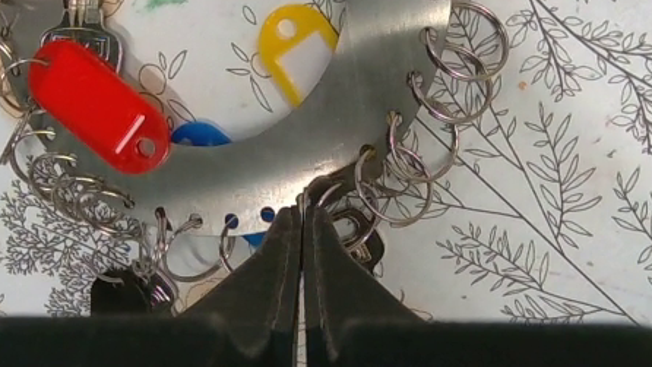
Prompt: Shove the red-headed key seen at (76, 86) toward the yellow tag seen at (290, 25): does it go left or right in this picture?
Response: right

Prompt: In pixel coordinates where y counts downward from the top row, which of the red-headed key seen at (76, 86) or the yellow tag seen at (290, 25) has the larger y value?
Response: the red-headed key

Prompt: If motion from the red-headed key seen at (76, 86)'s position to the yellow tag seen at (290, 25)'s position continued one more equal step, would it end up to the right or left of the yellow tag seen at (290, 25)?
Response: right

